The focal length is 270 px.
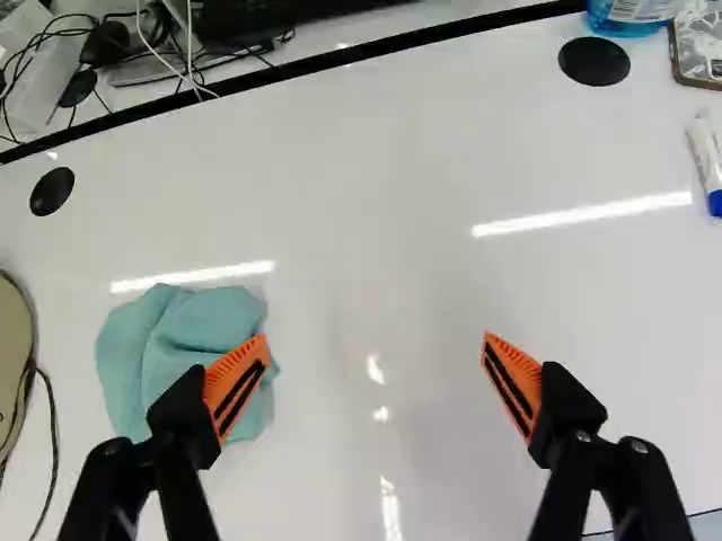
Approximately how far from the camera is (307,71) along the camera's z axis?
1.383ft

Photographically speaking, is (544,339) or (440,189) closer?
(544,339)

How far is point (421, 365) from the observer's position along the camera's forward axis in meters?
0.28

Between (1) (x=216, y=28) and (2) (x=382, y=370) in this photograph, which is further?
(1) (x=216, y=28)

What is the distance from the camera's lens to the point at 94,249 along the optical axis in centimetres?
37.7

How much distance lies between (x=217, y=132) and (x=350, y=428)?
448 millimetres

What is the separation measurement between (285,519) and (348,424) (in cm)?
10.4

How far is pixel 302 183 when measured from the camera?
1.173ft

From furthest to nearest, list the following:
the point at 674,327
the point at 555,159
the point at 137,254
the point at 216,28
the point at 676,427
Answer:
the point at 216,28, the point at 137,254, the point at 555,159, the point at 674,327, the point at 676,427

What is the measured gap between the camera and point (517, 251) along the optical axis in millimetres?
295

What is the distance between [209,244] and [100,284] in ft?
0.53

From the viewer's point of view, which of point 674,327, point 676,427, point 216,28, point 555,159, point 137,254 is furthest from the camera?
point 216,28

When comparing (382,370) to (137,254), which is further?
(137,254)

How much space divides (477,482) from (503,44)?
543 mm

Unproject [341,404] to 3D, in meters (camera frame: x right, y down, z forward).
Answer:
(-0.031, 0.127, 0.278)

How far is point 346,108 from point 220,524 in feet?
1.69

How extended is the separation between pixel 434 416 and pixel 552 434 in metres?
0.17

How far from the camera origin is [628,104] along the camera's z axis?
1.063 ft

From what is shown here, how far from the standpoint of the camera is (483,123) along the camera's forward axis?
1.131 ft

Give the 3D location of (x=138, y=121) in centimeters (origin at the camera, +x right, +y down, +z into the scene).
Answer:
(-38.3, -26.4, 43.4)

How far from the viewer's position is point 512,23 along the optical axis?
392mm

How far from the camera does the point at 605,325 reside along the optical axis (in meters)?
0.27

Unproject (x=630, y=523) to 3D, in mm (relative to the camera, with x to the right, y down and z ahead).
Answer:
(86, 81, 85)
